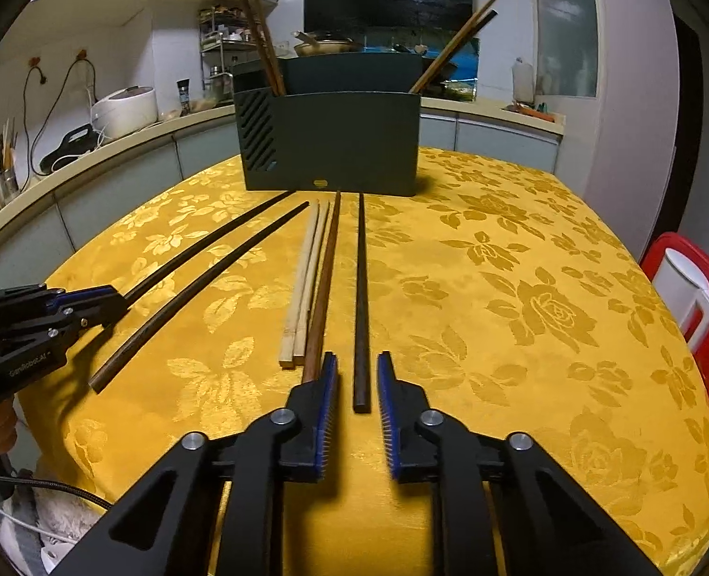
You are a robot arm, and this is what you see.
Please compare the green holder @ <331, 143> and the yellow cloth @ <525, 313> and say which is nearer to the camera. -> yellow cloth
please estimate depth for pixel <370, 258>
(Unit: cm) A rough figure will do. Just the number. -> 21
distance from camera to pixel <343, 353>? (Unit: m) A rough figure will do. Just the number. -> 0.14
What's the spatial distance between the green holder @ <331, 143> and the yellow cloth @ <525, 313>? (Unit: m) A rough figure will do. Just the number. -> 0.25
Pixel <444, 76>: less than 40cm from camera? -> No.
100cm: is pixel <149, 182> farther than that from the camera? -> No.
